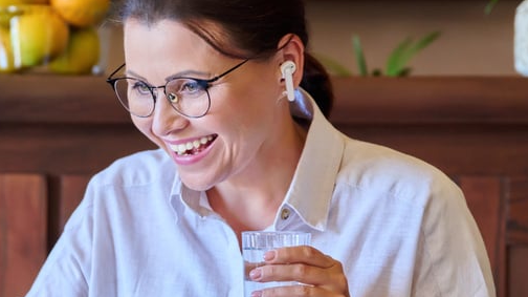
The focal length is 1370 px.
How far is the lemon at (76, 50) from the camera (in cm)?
219.5
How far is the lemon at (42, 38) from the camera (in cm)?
216.8
